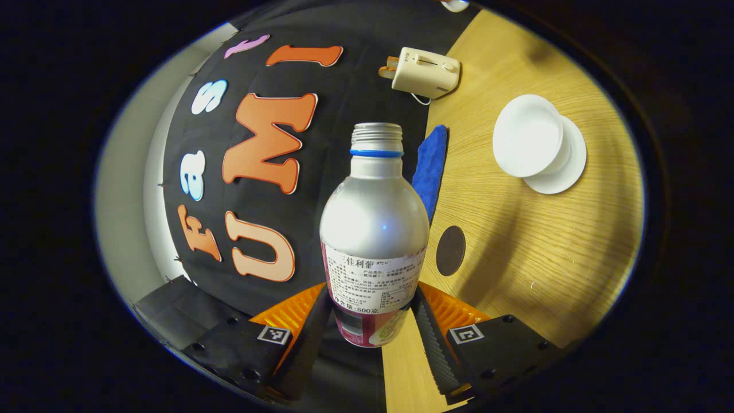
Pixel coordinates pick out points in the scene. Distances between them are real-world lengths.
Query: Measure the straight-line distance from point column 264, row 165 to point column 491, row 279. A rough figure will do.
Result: 0.63 m
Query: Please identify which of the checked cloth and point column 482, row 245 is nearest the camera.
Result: I'd need a view that shows the checked cloth, and this one doesn't.
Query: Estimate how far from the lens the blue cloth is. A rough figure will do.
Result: 0.39 m
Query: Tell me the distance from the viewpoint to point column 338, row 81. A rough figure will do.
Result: 0.47 m
